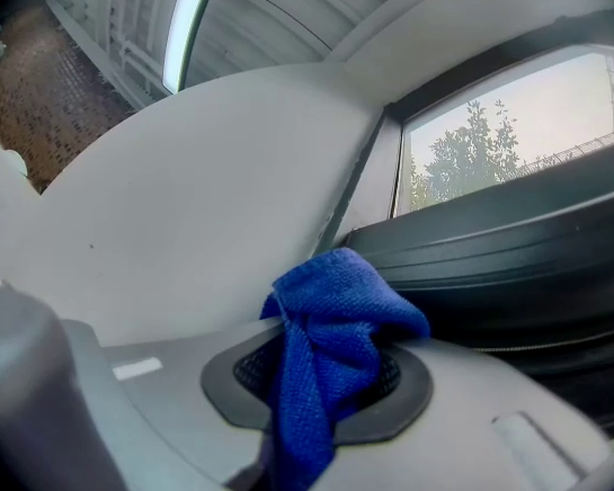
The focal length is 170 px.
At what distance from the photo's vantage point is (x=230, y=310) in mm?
154

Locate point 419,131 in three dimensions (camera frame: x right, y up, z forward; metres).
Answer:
(0.455, 0.467, 0.522)

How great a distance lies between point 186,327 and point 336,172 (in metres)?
0.30

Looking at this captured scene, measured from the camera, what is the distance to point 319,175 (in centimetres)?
25.8

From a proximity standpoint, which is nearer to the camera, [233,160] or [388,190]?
[233,160]

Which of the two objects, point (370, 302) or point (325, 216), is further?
point (325, 216)

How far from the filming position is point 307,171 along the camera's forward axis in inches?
9.60

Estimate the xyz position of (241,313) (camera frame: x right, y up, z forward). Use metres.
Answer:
(-0.065, -0.067, 0.159)

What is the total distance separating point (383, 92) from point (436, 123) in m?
0.27

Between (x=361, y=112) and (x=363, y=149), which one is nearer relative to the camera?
(x=363, y=149)

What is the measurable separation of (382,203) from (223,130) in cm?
26.8

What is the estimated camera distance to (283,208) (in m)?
0.21

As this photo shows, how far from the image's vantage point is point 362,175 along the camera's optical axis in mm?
261

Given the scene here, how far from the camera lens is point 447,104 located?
16.19 inches

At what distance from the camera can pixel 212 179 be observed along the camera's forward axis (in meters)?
0.16

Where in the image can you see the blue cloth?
(332,322)

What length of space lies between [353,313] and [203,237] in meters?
0.15

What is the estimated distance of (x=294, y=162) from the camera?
0.23 metres
